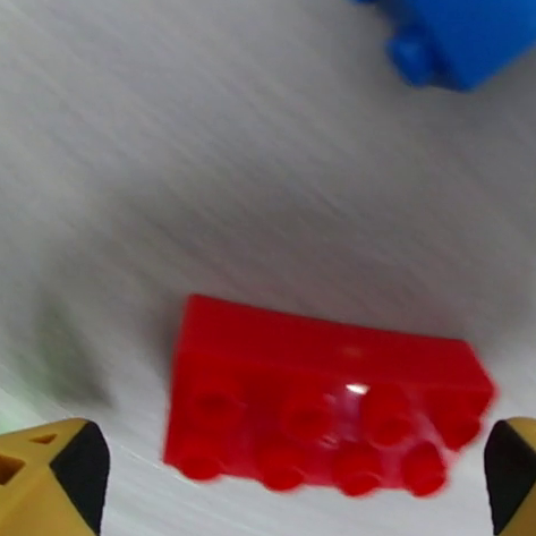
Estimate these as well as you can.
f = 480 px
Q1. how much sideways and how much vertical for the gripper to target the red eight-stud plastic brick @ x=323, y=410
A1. right by 0.5 centimeters / up by 2.0 centimeters

